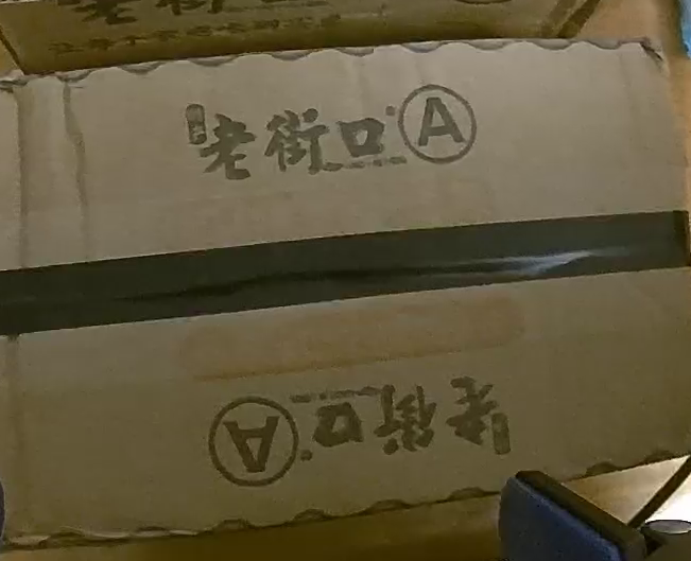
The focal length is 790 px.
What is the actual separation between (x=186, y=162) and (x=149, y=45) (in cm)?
8.1

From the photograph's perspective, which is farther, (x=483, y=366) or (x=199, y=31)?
(x=199, y=31)

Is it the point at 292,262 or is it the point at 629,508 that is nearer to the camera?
the point at 292,262

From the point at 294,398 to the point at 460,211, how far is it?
0.225ft

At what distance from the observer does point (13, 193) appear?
19.9 cm

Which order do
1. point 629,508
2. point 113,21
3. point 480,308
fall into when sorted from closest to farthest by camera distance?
1. point 480,308
2. point 113,21
3. point 629,508

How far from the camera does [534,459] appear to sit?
0.212 meters

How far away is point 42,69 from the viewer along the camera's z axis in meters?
0.266

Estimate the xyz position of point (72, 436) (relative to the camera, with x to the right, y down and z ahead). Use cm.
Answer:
(-7.0, 4.0, 19.2)

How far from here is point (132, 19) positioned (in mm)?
244

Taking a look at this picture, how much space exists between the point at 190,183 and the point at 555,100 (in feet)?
0.361

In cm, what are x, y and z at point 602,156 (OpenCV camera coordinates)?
(7.8, -3.7, 22.7)

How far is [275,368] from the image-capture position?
0.669 ft

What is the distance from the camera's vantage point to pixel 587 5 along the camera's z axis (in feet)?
0.919

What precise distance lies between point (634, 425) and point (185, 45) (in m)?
0.196

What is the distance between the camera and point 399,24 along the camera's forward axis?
280 millimetres

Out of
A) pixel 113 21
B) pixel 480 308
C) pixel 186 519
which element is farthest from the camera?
pixel 113 21

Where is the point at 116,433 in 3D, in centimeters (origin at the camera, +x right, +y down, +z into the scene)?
(-5.8, 3.9, 19.4)

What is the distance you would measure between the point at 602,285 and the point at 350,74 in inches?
3.70

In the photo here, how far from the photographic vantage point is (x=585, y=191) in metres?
0.225

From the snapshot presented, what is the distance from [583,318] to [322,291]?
7.6 centimetres

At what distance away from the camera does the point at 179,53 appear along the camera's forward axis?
10.81 inches

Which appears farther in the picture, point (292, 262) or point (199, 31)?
point (199, 31)
